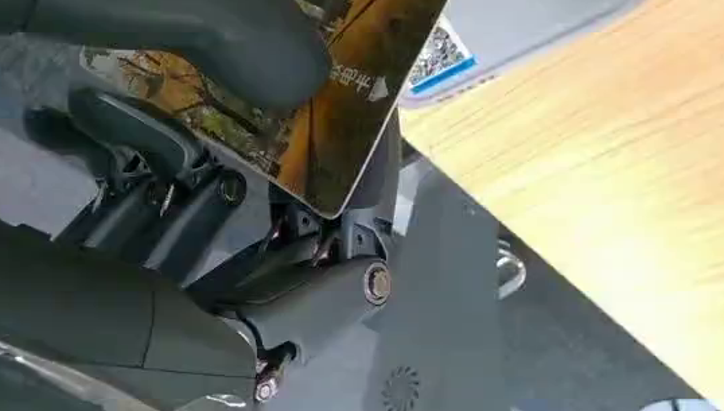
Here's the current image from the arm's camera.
depth of pixel x=685, y=181 = 262 millimetres
d(pixel x=454, y=252, pixel x=490, y=320) = 146 millimetres
depth reading for pixel x=712, y=85 = 219 millimetres
pixel x=464, y=349 depth value = 1091 millimetres
viewer distance to pixel x=454, y=252 = 1196 millimetres
depth of pixel x=490, y=320 = 1171 millimetres
